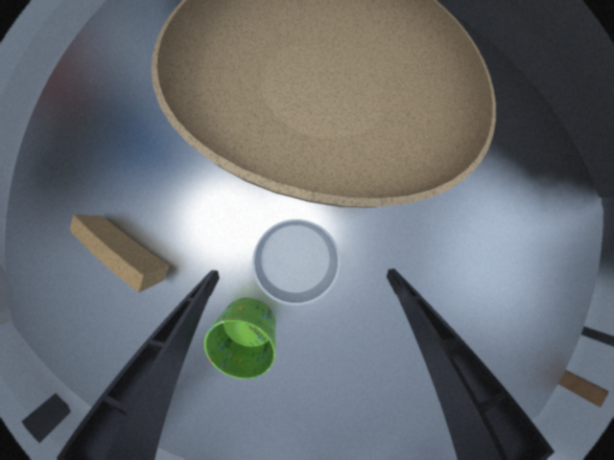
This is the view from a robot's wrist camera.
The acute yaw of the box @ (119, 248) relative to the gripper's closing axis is 28 degrees.
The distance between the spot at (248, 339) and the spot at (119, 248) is 5 in.
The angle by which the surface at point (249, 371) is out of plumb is 1 degree.
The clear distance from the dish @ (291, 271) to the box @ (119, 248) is 3 in.
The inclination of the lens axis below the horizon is 84 degrees.
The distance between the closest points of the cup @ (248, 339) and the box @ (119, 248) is 2 in.
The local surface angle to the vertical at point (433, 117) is 45 degrees.
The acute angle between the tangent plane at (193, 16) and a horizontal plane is 81 degrees.
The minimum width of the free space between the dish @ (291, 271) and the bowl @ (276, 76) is 1 in.
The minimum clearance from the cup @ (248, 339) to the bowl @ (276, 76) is 3 in.
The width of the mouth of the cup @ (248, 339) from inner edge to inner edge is 2 in.
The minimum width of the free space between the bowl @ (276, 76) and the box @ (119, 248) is 4 in.
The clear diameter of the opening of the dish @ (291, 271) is 2 in.
